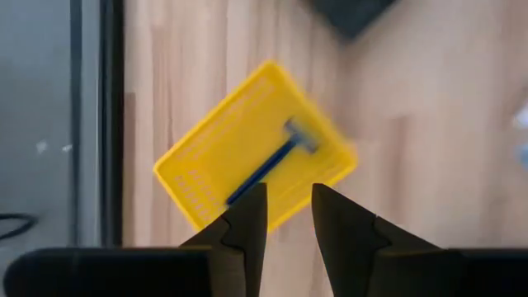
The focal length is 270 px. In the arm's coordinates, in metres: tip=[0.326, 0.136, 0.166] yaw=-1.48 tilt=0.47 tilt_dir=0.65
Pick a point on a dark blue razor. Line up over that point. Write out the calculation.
Dark blue razor: at (268, 165)
Where the gripper would land: (320, 177)
Offset right in the image ≈ -0.053 m
Offset up in the image ≈ 0.013 m
Image right, in the arm's axes = (cos(yaw), sin(yaw)) = (cos(-1.48), sin(-1.48)) = (0.091, -0.996)
Image up, in the arm's axes = (-sin(yaw), cos(yaw)) = (0.996, 0.091)
Move = offset right * image right + offset up * image up = -0.053 * (0.091, -0.996) + 0.013 * (0.996, 0.091) = (0.008, 0.054) m
New position = tip + move = (0.326, 0.136) + (0.008, 0.054) = (0.334, 0.190) m
Distance to move = sqrt(0.008^2 + 0.054^2) = 0.055 m
Lined up before moving (within 0.02 m)? 0.055 >= 0.02, so no
